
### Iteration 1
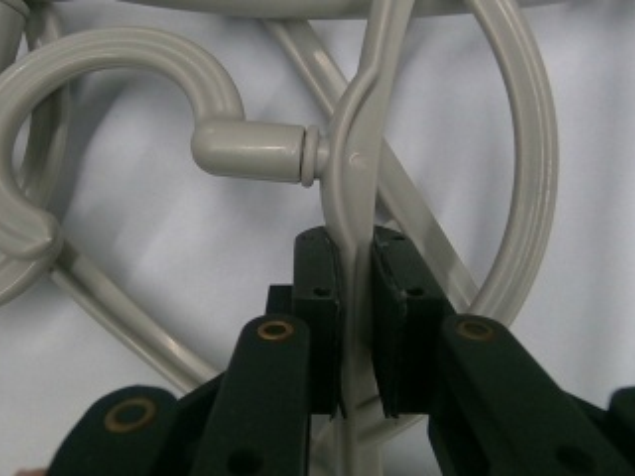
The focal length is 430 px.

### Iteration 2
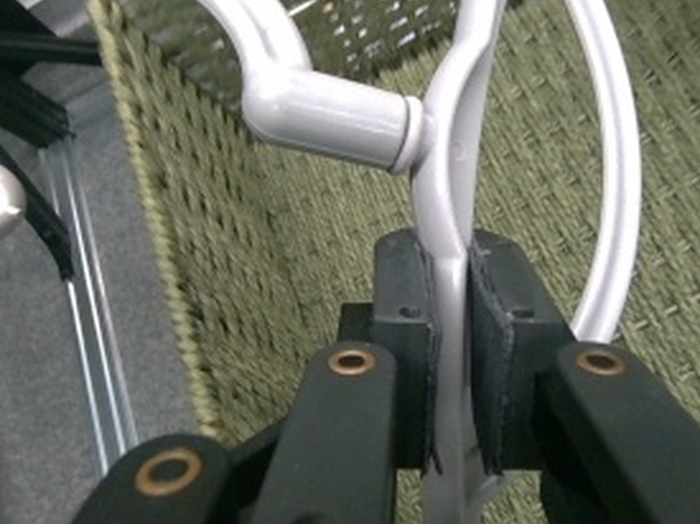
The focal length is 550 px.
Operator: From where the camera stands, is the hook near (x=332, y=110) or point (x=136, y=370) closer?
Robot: the hook near (x=332, y=110)
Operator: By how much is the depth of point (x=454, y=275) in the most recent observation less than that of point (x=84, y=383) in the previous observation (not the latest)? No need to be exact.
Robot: 3 cm
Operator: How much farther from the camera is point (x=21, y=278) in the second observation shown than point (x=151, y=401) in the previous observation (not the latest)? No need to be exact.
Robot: 112 cm
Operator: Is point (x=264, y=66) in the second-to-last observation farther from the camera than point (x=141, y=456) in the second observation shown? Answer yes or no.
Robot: yes
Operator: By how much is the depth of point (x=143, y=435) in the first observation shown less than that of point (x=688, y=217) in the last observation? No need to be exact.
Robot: 18 cm
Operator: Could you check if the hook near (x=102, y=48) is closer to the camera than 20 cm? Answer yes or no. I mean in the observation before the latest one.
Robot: yes
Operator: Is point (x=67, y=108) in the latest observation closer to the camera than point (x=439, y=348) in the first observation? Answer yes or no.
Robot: no
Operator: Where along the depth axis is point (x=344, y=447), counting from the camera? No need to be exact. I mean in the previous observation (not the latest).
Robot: 9 cm
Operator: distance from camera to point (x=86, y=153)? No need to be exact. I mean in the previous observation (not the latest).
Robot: 12 cm
